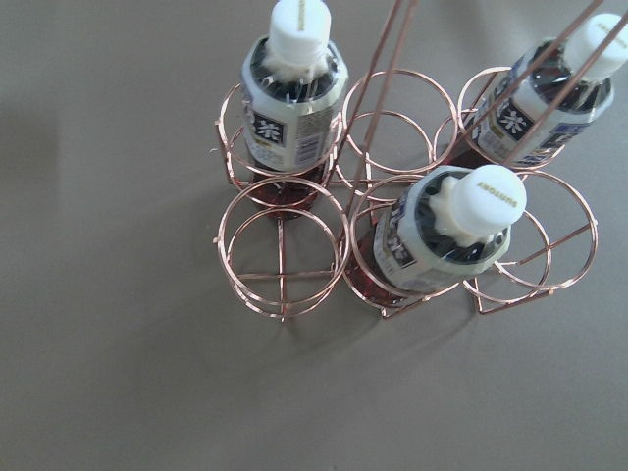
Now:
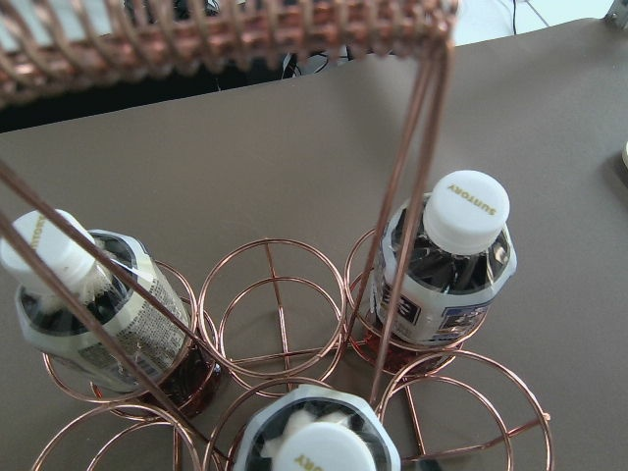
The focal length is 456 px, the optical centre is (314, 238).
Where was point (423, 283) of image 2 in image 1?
[548, 101]
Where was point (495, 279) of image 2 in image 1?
[597, 107]
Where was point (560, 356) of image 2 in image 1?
[584, 207]
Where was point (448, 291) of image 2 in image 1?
[566, 110]
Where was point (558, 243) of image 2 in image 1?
[597, 120]
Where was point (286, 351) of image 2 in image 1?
[369, 177]
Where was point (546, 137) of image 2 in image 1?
hidden
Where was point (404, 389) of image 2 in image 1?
hidden
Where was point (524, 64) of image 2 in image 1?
out of view
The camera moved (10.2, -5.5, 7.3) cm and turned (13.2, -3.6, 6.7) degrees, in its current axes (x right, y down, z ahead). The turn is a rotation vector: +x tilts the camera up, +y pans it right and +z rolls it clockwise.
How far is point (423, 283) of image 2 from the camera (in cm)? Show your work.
Same point in image 1: (548, 101)
Lens distortion: small
Without the rotation = (548, 101) rotated by (-13.2, 3.6, -6.7) degrees = (562, 180)
Shift in x = 562 − 423 = 139 px
Pixels from centre = 562 − 314 = 248 px
Depth = (focal length × move right − pixels from centre × move ahead) ÷ shift = (456 × 10.2 − 248 × 7.3) ÷ 139 = (4651.2 − 1810.4) ÷ 139 = 2840.8 ÷ 139 = 20.4 cm
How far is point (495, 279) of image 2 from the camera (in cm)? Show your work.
Same point in image 1: (597, 107)
Lens distortion: small
Without the rotation = (597, 107) rotated by (-13.2, 3.6, -6.7) degrees = (612, 179)
Shift in x = 612 − 495 = 117 px
Pixels from centre = 612 − 314 = 298 px
Depth = (focal length × move right − pixels from centre × move ahead) ÷ shift = (456 × 10.2 − 298 × 7.3) ÷ 117 = (4651.2 − 2175.4) ÷ 117 = 2475.8 ÷ 117 = 21.2 cm
